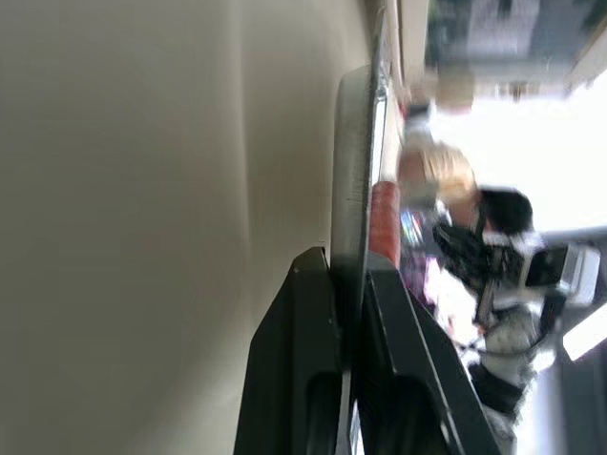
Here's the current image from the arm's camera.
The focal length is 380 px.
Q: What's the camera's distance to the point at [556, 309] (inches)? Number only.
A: 13.5
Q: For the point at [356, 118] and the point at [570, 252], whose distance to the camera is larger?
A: point at [570, 252]
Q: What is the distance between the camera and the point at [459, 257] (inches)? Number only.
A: 16.3
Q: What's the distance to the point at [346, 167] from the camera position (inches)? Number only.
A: 2.7
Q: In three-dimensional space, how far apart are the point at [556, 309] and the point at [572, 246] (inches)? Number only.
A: 2.4
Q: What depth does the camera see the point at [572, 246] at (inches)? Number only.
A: 12.8
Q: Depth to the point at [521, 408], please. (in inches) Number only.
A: 16.0
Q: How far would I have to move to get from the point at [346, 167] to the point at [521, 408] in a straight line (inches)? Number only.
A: 18.1
